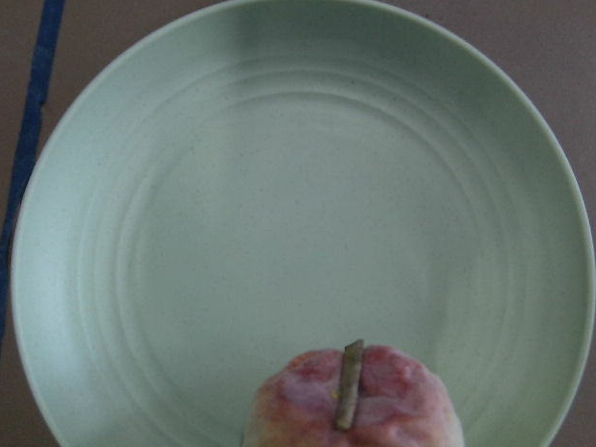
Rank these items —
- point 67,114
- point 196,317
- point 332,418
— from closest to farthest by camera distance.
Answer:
point 332,418 → point 67,114 → point 196,317

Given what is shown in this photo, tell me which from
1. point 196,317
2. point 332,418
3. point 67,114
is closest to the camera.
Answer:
point 332,418

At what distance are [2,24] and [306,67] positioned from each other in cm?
14.9

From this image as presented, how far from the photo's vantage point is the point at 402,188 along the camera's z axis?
0.19m

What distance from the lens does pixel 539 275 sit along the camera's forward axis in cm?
17.8

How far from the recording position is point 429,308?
0.625 ft

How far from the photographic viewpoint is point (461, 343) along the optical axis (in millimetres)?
187

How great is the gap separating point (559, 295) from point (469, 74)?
9.5cm

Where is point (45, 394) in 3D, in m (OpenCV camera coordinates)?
(-0.099, 0.067, 0.173)

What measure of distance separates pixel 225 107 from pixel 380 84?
2.70 inches

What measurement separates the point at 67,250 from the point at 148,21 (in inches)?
4.43

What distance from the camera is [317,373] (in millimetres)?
152

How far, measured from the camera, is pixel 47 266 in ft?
0.59

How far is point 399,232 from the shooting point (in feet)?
0.63

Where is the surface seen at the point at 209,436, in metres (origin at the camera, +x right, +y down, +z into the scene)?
(-0.038, 0.091, 0.188)

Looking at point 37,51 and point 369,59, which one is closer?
point 369,59

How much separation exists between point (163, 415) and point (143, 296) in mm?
52

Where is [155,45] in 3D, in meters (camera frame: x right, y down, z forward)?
(-0.057, -0.071, 0.176)

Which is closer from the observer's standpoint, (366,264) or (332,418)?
(332,418)

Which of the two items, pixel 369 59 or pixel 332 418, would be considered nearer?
pixel 332 418

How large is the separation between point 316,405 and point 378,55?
0.458ft

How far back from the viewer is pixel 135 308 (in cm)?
19.4

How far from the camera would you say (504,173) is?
18.2 centimetres
